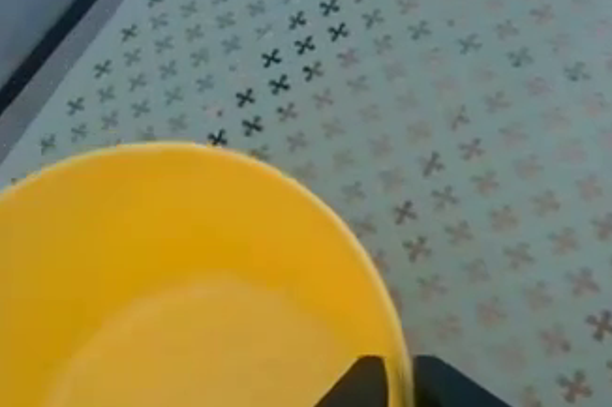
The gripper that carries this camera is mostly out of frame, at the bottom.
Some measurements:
Am I, at my fingertips, closer than 0.049 m to the yellow bowl at [126, 323]? Nope
